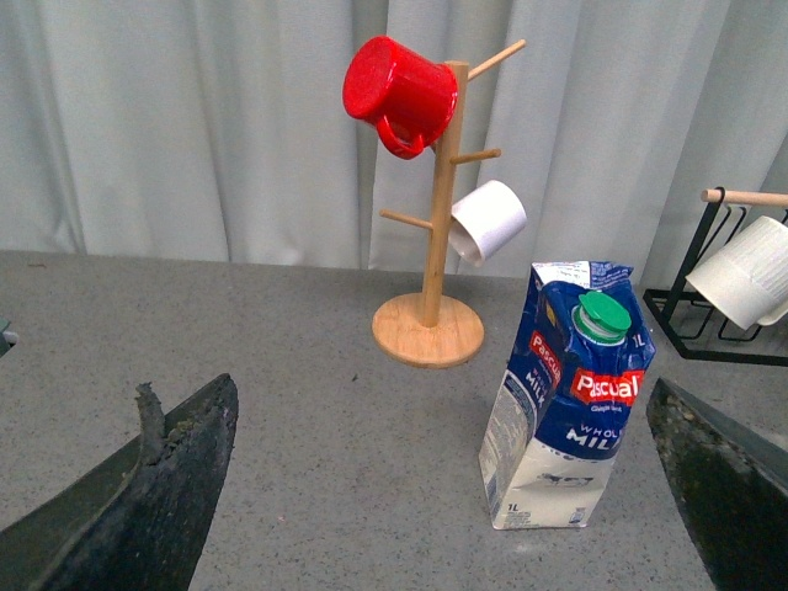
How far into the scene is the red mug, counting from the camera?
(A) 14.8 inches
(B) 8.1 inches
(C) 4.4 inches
A
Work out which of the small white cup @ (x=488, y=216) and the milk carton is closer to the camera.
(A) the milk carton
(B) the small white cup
A
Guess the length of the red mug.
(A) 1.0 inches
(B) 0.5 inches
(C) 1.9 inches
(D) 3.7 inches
D
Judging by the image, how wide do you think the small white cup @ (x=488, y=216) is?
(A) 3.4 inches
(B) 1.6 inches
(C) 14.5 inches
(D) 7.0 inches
A
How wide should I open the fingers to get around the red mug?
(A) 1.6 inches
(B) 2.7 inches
B
